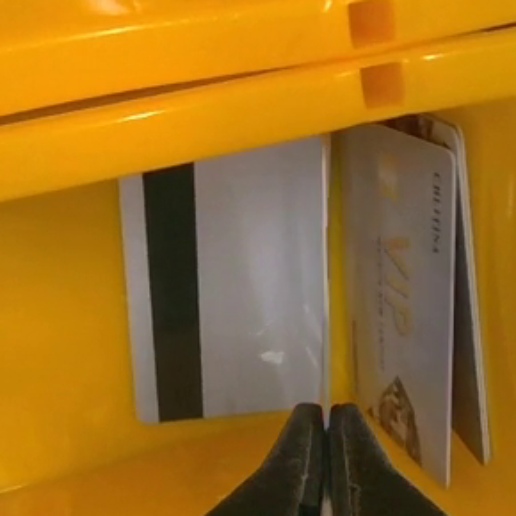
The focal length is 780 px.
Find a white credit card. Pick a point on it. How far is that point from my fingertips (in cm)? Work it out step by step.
Where the fingertips would meet: at (326, 417), depth ≈ 15.0 cm
White credit card: at (223, 214), depth ≈ 20.0 cm
Forward = object depth - fingertip depth = 20.0 - 15.0 = 5.0 cm
Right of the fingertips ≈ -2.7 cm
Down from the fingertips ≈ -4.7 cm
Straight-line distance = √(forward² + right² + down²) = √(5.0² + (-2.7)² + (-4.7)²) = 7.4 cm
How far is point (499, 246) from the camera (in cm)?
15.0
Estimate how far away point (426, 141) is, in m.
0.147
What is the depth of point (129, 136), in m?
0.112
